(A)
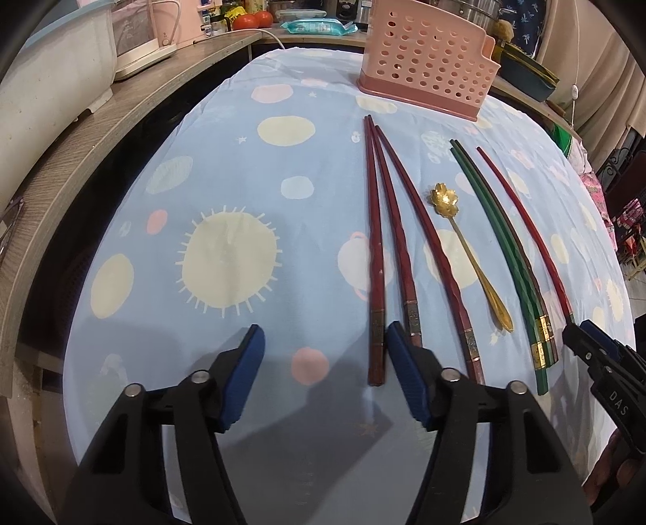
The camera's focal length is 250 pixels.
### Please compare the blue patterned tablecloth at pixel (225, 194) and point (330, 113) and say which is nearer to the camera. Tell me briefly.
The blue patterned tablecloth at pixel (225, 194), it seems.

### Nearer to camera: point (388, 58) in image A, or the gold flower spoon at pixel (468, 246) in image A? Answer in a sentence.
The gold flower spoon at pixel (468, 246) in image A is in front.

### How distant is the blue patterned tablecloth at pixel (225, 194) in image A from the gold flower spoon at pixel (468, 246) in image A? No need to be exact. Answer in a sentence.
My estimate is 177mm.

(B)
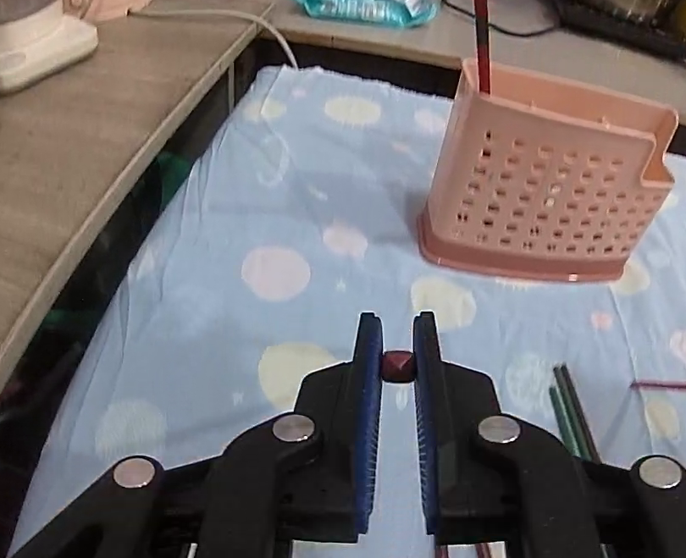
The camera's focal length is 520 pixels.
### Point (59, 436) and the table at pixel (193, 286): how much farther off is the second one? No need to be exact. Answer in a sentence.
It's 84mm farther away.

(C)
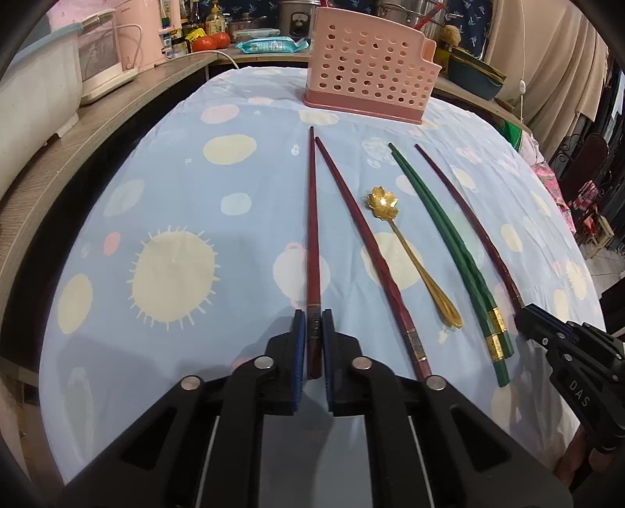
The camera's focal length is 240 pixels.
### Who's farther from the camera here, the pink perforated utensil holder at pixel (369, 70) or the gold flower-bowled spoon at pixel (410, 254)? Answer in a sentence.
The pink perforated utensil holder is further.

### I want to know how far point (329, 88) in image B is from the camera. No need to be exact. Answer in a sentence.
I'd say 560mm.

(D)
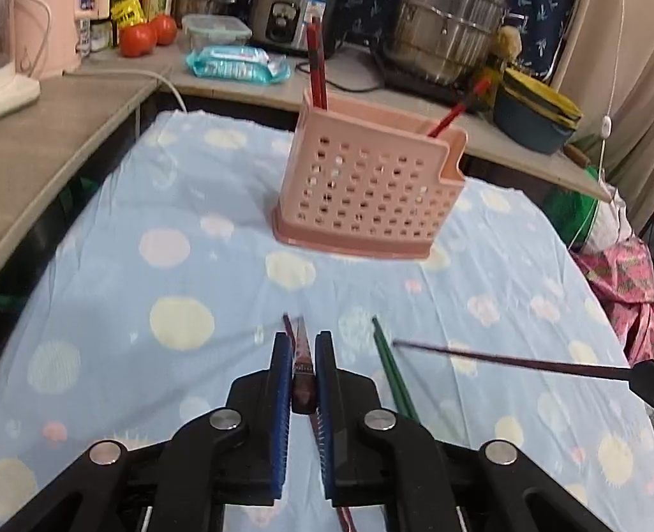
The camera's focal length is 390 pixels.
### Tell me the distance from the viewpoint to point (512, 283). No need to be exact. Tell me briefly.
463mm.

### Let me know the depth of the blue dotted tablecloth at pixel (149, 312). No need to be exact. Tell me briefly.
Around 297mm.

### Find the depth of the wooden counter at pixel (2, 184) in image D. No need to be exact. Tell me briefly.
285mm from the camera.

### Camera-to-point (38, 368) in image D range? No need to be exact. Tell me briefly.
Close to 229mm.

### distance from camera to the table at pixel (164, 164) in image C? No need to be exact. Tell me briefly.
About 188mm from the camera.

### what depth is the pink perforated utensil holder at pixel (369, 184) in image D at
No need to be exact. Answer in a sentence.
Its depth is about 365mm.

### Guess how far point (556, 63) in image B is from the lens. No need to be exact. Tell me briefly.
About 649mm from the camera.

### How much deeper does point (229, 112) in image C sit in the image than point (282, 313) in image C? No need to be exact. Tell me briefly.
Estimated 121mm.

